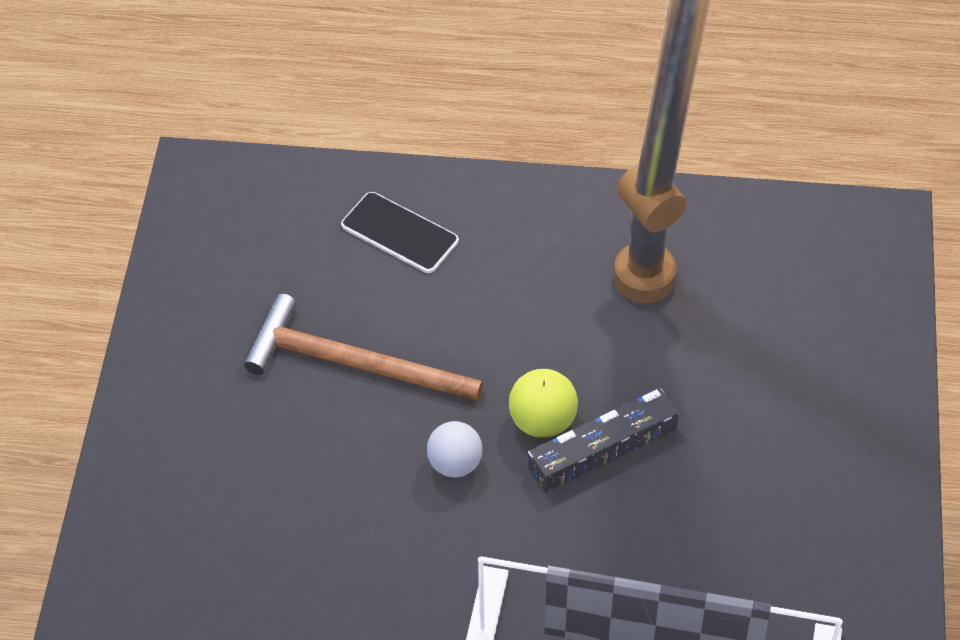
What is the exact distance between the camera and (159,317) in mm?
2688

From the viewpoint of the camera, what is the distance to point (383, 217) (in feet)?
9.088

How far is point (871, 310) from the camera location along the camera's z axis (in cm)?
268.3

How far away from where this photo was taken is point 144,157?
378.1cm

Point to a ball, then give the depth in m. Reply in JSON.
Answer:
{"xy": [454, 449], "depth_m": 2.493}

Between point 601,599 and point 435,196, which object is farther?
point 435,196

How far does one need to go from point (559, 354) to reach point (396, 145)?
122.4 cm

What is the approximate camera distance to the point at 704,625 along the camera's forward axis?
2284mm

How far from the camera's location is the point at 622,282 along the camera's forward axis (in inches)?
105.37

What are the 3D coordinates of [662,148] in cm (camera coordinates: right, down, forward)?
(21.4, -20.1, 247.8)

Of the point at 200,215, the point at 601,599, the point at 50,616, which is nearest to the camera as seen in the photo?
the point at 601,599

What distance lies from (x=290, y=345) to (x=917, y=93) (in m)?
1.656

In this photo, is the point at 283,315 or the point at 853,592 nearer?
the point at 853,592

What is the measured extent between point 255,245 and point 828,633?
899 millimetres

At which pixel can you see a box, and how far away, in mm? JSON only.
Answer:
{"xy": [602, 440], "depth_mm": 2527}

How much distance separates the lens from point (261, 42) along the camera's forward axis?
12.942ft

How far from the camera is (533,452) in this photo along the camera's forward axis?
2518 millimetres

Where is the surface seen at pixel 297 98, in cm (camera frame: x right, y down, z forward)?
(-33.4, -40.5, 386.1)

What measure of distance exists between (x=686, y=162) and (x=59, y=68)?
3.845ft
